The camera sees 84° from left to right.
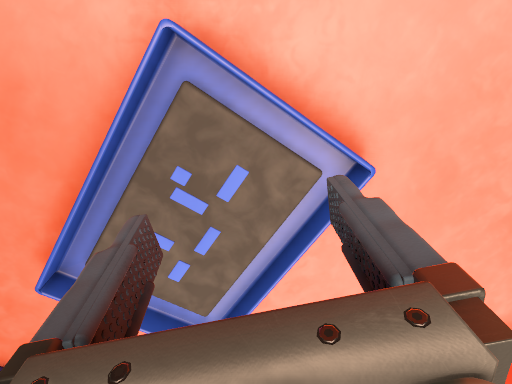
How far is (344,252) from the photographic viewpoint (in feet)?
0.418

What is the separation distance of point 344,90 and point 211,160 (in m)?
0.213

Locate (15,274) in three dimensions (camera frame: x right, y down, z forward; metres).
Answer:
(-0.425, 0.146, 0.498)

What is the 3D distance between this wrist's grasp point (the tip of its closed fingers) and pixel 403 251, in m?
0.085

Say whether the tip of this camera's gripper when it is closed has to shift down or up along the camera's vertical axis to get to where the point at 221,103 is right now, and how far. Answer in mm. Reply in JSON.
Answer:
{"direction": "up", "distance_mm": 134}

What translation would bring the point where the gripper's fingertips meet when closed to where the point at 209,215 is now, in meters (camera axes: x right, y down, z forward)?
(-0.066, 0.023, 0.295)

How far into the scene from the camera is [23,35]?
0.347 m

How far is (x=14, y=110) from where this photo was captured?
383 mm

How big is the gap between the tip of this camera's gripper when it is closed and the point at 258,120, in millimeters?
276

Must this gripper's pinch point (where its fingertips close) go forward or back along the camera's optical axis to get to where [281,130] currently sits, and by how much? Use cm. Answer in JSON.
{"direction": "forward", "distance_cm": 25.8}

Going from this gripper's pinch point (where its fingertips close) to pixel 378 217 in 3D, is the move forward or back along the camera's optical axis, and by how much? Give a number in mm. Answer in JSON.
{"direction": "back", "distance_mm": 48}

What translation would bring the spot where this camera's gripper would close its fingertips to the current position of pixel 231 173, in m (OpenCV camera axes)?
(-0.028, -0.041, 0.264)

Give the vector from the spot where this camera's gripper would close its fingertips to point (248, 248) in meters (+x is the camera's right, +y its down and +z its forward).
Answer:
(-0.005, 0.082, 0.327)

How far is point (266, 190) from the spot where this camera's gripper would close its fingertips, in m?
0.284

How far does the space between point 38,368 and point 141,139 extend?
0.379 m

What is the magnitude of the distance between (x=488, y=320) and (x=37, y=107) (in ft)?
1.623

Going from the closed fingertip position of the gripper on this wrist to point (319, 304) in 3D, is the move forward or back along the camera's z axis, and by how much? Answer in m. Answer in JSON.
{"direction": "back", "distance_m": 0.090}

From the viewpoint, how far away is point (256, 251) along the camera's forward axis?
0.483 m

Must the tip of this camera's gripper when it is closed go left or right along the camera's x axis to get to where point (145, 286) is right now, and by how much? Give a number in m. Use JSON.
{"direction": "left", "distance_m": 0.043}

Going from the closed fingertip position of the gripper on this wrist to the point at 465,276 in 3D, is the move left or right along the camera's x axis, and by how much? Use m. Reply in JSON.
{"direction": "right", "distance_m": 0.062}
